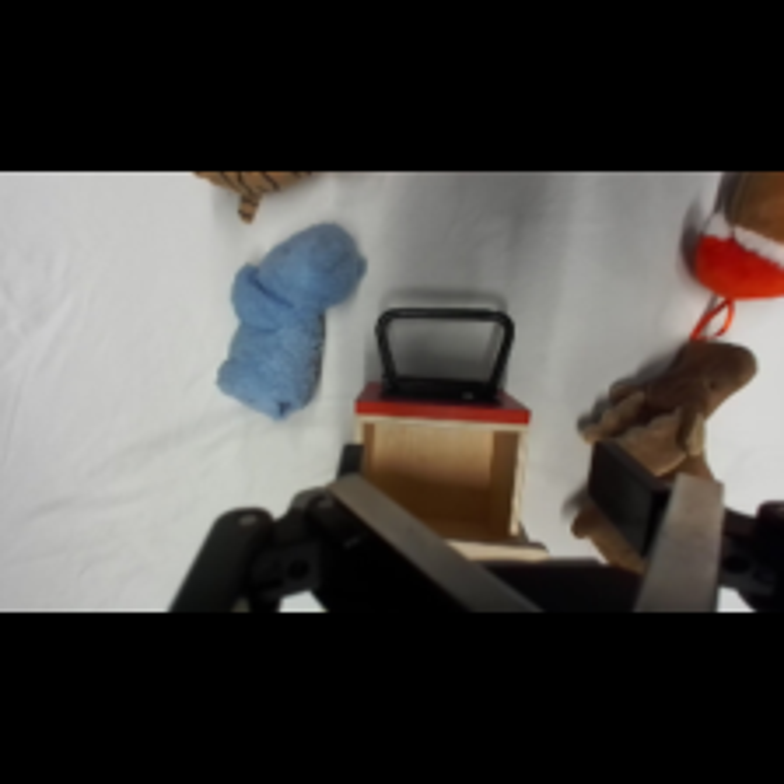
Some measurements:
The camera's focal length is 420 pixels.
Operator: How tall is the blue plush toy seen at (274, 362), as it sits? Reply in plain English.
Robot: It stands 0.07 m high.
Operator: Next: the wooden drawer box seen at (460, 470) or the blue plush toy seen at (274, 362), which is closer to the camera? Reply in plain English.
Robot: The blue plush toy, by the look of it.
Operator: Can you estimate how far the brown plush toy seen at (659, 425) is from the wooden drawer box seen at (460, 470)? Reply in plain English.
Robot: That's roughly 0.16 m.
